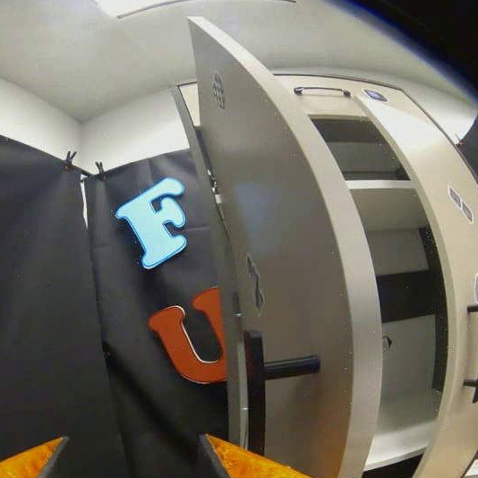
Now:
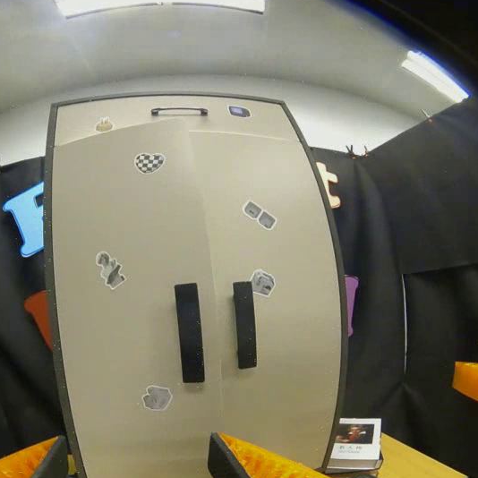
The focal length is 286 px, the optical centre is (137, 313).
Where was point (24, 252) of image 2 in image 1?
[146, 264]
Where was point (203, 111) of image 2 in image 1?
[345, 92]
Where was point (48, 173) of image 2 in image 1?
[201, 156]
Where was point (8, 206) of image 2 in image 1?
[121, 212]
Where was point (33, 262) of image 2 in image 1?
[158, 274]
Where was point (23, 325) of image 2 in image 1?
[147, 344]
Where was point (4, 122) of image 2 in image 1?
[93, 130]
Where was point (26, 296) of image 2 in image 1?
[151, 312]
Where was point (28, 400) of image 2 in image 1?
[146, 424]
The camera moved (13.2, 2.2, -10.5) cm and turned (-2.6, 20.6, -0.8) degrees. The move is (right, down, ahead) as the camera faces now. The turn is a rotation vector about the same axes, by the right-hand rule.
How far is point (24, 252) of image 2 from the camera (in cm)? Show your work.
Match in image 1: (146, 264)
Lens distortion: too large to triangulate
Estimated depth ~ 105.4 cm
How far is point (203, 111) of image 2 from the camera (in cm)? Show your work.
Match in image 1: (345, 92)
Lens distortion: too large to triangulate
Estimated depth ~ 42.7 cm
